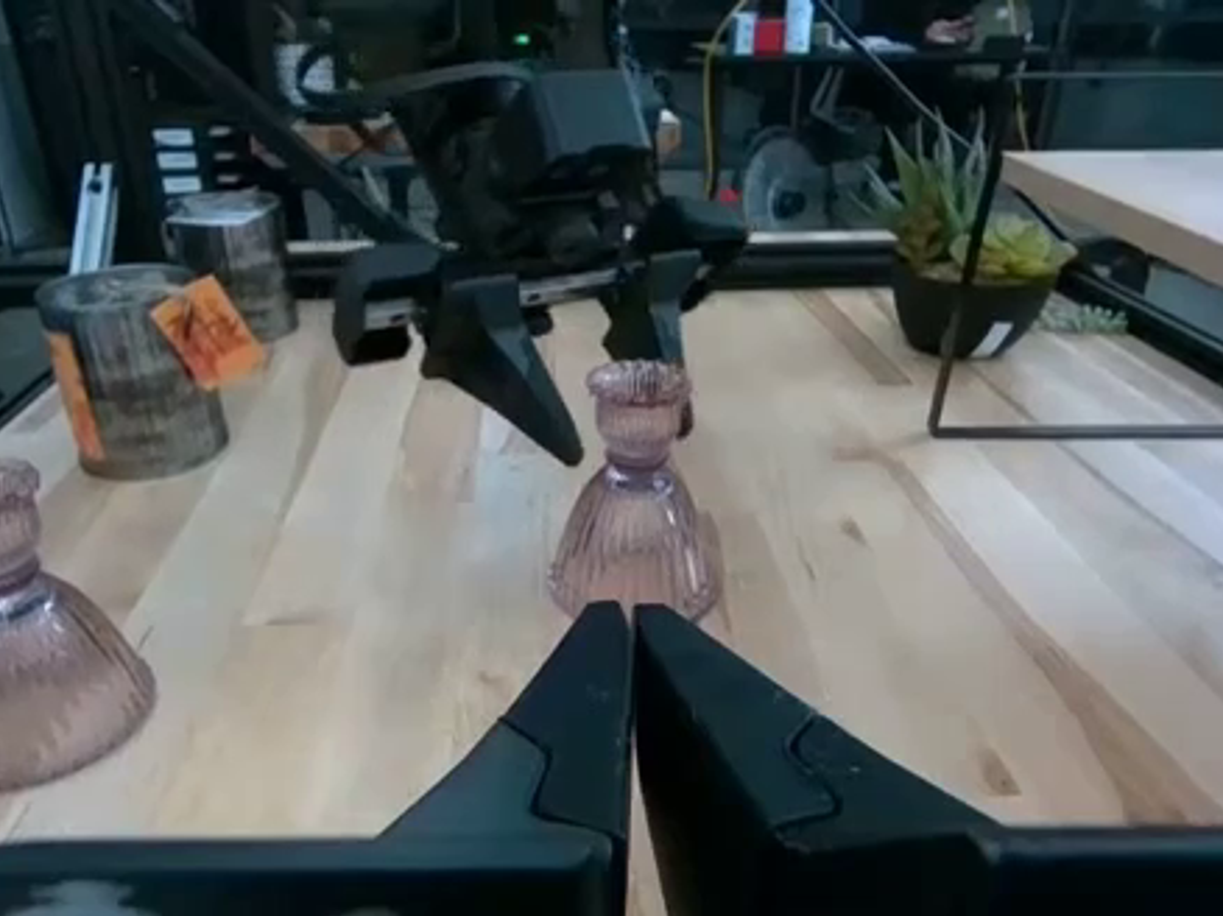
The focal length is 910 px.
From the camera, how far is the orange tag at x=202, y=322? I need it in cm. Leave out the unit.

44.5

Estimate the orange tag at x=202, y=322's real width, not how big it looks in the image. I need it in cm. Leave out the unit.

3.5

